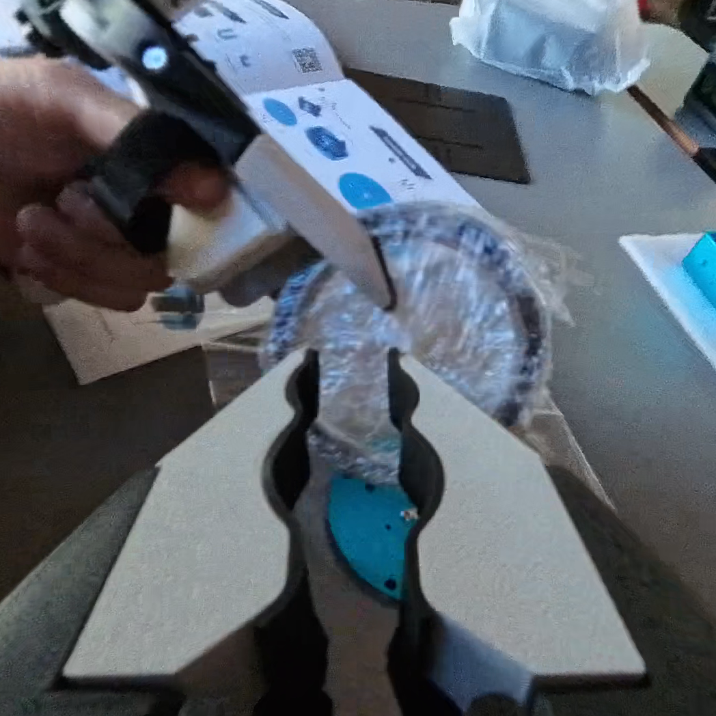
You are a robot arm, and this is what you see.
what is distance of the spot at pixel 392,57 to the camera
21.0 in
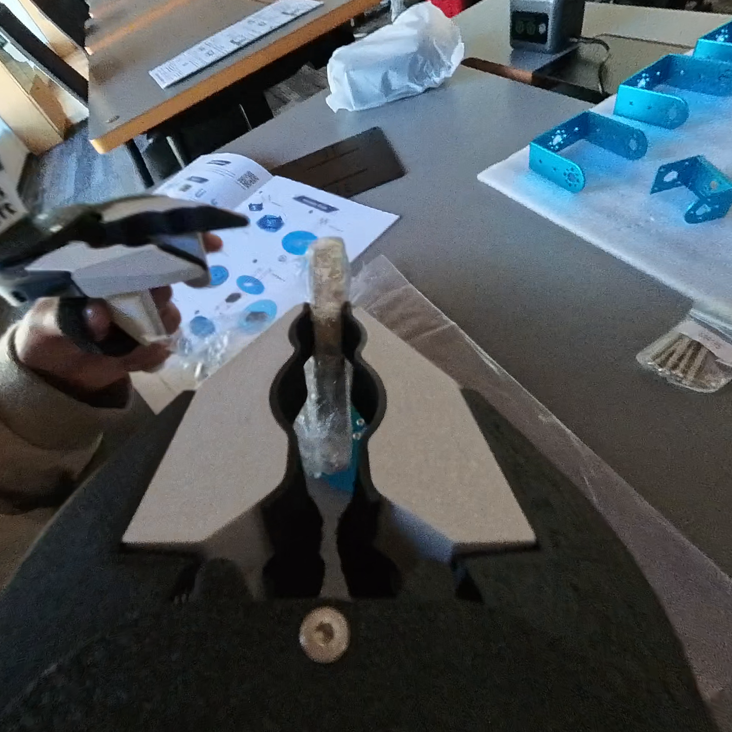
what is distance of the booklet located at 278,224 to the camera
17.4 in
